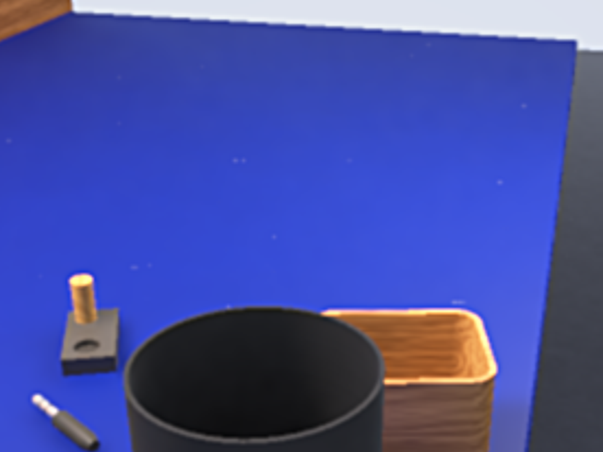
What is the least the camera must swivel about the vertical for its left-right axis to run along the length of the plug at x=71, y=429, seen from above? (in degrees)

Around 48 deg

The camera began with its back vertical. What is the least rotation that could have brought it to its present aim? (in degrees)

Around 23 deg

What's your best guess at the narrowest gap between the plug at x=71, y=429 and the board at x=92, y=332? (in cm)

Around 3.5 cm

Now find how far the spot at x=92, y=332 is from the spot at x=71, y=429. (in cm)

Around 11.2 cm

